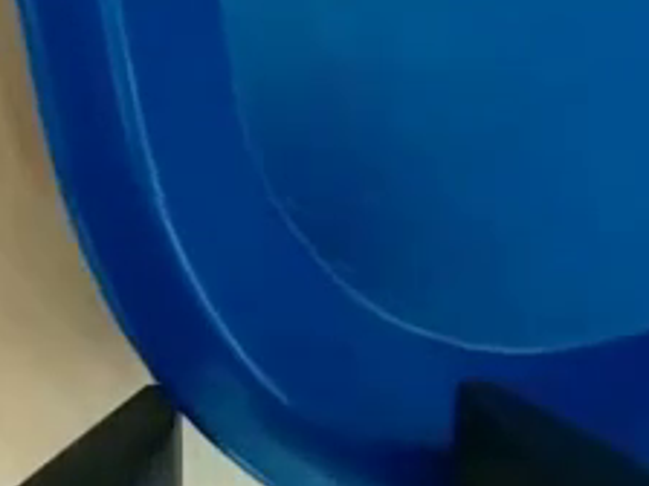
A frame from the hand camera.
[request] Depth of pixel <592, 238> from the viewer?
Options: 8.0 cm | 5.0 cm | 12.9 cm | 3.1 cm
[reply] 12.9 cm
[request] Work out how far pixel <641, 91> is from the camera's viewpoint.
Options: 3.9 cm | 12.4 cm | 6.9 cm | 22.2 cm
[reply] 12.4 cm
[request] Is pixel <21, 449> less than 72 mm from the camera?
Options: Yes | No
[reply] No
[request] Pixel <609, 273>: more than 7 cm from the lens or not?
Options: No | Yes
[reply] Yes
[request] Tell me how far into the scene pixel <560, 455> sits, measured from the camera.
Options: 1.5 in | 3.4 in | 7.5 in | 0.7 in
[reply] 3.4 in
